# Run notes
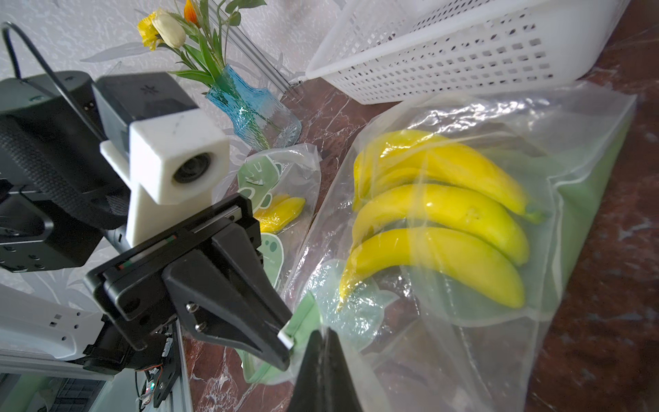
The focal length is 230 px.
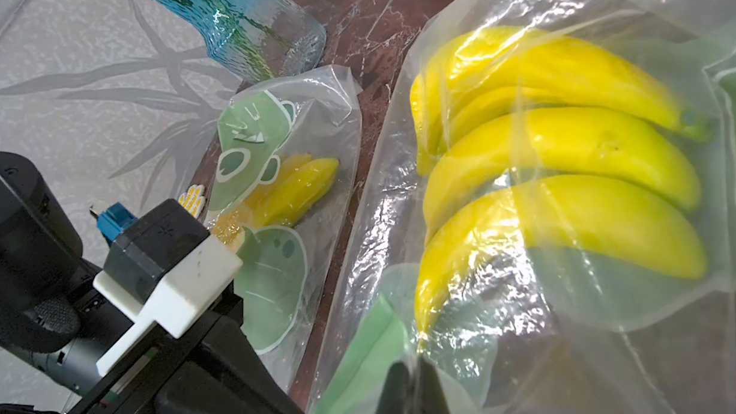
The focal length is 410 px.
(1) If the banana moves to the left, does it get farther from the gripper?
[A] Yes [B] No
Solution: [B] No
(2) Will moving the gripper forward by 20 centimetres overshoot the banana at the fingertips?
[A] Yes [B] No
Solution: [A] Yes
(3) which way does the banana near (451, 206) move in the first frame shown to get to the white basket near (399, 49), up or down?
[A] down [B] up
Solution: [B] up
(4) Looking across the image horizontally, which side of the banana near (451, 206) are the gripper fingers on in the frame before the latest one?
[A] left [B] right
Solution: [A] left
